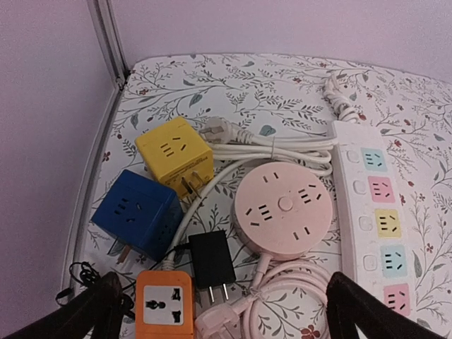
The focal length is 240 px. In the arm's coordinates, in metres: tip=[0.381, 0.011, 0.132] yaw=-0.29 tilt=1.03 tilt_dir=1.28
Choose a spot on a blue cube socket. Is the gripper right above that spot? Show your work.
Blue cube socket: at (138, 212)
Going straight down, the gripper lands at: (222, 300)
Offset right in the picture ≈ -0.070 m
Offset up in the picture ≈ 0.065 m
Picture right, in the arm's axes = (cos(yaw), sin(yaw)) = (cos(-0.29), sin(-0.29)) = (0.958, -0.286)
Picture up, in the arm's axes = (-sin(yaw), cos(yaw)) = (0.286, 0.958)
Move = offset right × picture right + offset up × picture up = -0.070 × (0.958, -0.286) + 0.065 × (0.286, 0.958) = (-0.048, 0.082) m
Target = tip + move = (0.381, 0.011) + (-0.048, 0.082) = (0.333, 0.093) m
Length of the move = √((-0.048)² + 0.082²) = 0.095 m
Lined up (within 0.02 m)? 0.095 ≥ 0.02, so no
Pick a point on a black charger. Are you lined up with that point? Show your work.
Black charger: at (212, 260)
Going straight down, the gripper lands at: (222, 300)
Offset right in the picture ≈ -0.009 m
Offset up in the picture ≈ 0.036 m
Picture right, in the arm's axes = (cos(yaw), sin(yaw)) = (cos(-0.29), sin(-0.29)) = (0.958, -0.286)
Picture up, in the arm's axes = (-sin(yaw), cos(yaw)) = (0.286, 0.958)
Move = offset right × picture right + offset up × picture up = -0.009 × (0.958, -0.286) + 0.036 × (0.286, 0.958) = (0.002, 0.037) m
Target = tip + move = (0.381, 0.011) + (0.002, 0.037) = (0.383, 0.048) m
Length of the move = √(0.002² + 0.037²) = 0.037 m
Lined up (within 0.02 m)? 0.037 ≥ 0.02, so no
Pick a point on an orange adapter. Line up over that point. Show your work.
Orange adapter: at (164, 305)
Going straight down, the gripper lands at: (222, 300)
Offset right in the picture ≈ -0.049 m
Offset up in the picture ≈ -0.007 m
Picture right, in the arm's axes = (cos(yaw), sin(yaw)) = (cos(-0.29), sin(-0.29)) = (0.958, -0.286)
Picture up, in the arm's axes = (-sin(yaw), cos(yaw)) = (0.286, 0.958)
Move = offset right × picture right + offset up × picture up = -0.049 × (0.958, -0.286) + (-0.007) × (0.286, 0.958) = (-0.049, 0.007) m
Target = tip + move = (0.381, 0.011) + (-0.049, 0.007) = (0.332, 0.018) m
Length of the move = √((-0.049)² + 0.007²) = 0.049 m
Already lined up (within 0.02 m)? 0.049 ≥ 0.02, so no
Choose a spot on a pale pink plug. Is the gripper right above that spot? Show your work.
Pale pink plug: at (222, 317)
Going straight down, the gripper lands at: (222, 300)
Offset right in the picture ≈ 0.000 m
Offset up in the picture ≈ -0.015 m
Picture right, in the arm's axes = (cos(yaw), sin(yaw)) = (cos(-0.29), sin(-0.29)) = (0.958, -0.286)
Picture up, in the arm's axes = (-sin(yaw), cos(yaw)) = (0.286, 0.958)
Move = offset right × picture right + offset up × picture up = 0.000 × (0.958, -0.286) + (-0.015) × (0.286, 0.958) = (-0.004, -0.014) m
Target = tip + move = (0.381, 0.011) + (-0.004, -0.014) = (0.377, -0.003) m
Length of the move = √((-0.004)² + (-0.014)²) = 0.015 m
Lined up (within 0.02 m)? 0.015 < 0.02, so yes
